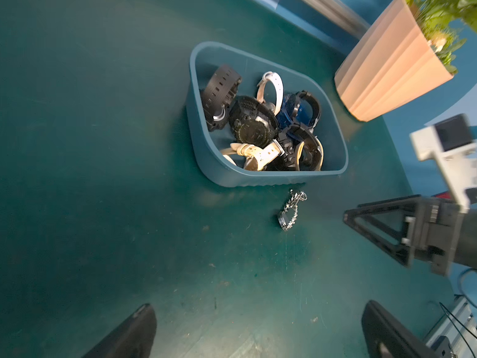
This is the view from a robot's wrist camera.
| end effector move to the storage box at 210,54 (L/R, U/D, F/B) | 0.06 m left / 0.10 m up / 0.22 m forward |
